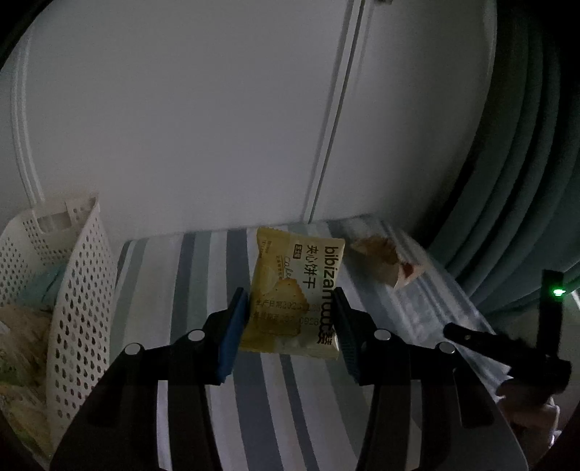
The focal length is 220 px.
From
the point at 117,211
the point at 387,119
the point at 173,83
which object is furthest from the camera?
the point at 387,119

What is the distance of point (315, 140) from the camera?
1.000 feet

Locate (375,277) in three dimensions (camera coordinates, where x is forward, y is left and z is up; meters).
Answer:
(0.324, -0.134, -0.060)

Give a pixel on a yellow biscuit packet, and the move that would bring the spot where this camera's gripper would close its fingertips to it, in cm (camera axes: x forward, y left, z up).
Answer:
(295,290), offset (-2.0, -0.4, 0.9)

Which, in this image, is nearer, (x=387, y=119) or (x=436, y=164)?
(x=387, y=119)

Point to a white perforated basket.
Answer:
(78, 290)

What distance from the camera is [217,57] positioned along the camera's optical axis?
0.604 ft

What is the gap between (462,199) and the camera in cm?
39.3

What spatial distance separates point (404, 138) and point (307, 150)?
0.203 metres

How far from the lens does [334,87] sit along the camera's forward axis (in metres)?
0.254

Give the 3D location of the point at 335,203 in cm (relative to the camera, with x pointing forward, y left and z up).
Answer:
(40.4, -8.7, 6.4)

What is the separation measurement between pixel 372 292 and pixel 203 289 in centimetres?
23.0

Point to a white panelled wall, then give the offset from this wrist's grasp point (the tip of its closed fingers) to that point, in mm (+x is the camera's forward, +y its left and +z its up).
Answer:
[218,109], offset (98, 85, 191)

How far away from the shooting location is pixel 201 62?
18.1cm

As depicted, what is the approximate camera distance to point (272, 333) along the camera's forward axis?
0.343ft

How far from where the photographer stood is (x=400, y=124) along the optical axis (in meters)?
0.330

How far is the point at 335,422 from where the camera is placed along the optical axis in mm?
159

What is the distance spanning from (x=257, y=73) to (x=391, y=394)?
0.301m

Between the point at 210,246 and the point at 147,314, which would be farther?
the point at 210,246

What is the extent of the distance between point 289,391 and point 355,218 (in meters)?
0.350
